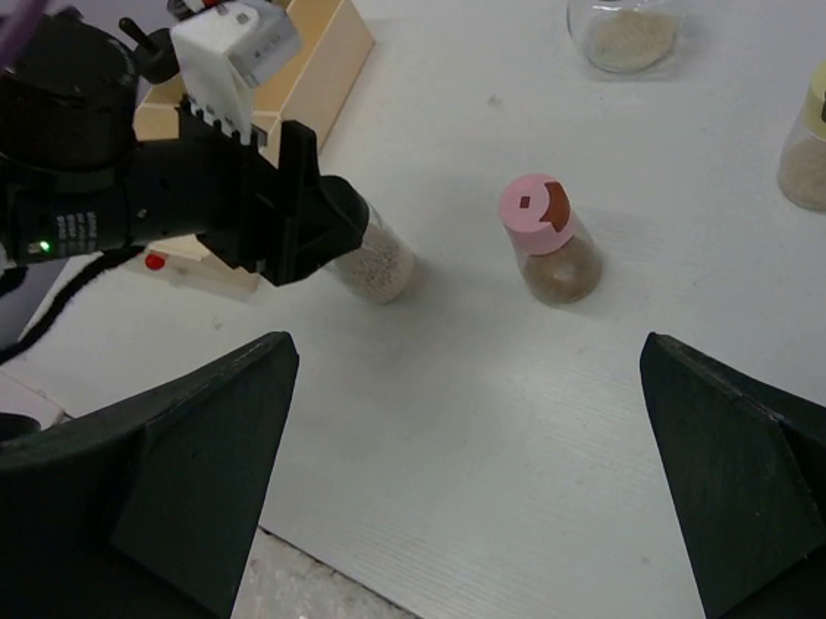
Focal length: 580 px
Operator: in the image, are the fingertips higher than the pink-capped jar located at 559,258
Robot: no
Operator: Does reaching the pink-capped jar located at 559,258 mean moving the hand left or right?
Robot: right
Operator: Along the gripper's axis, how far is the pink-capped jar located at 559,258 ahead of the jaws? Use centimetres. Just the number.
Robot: 19
